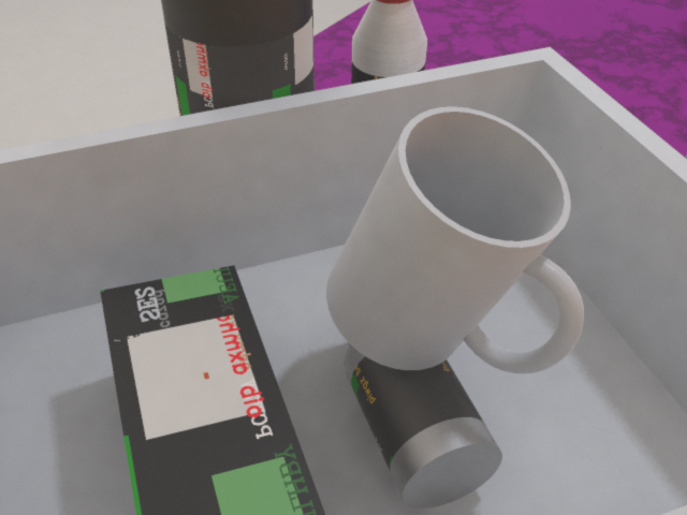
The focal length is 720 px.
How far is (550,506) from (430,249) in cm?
16.4

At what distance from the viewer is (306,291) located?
1.533 feet

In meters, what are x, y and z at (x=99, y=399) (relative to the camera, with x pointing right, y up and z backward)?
(-0.139, -0.081, -0.403)

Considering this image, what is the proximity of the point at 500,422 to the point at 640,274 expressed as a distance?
116mm

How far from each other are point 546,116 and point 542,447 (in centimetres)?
20.8

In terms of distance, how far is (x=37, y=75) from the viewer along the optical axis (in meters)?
2.46

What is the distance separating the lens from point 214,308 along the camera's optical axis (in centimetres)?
36.5

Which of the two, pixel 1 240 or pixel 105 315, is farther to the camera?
pixel 1 240

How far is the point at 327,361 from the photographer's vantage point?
426mm

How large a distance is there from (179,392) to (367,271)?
0.10 meters

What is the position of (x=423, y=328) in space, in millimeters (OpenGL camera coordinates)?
(36, -32, -323)

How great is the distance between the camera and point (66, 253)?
42.2cm

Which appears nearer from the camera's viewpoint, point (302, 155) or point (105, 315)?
point (105, 315)

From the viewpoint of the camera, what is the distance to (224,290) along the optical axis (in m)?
0.38

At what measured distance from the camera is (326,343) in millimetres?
436

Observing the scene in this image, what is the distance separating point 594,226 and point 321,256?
0.574 feet

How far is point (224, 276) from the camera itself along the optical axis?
0.38 metres

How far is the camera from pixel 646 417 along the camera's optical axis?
40.2cm

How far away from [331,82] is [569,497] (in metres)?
0.43

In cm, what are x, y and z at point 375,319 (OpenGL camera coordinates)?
(1.4, -2.8, -33.1)
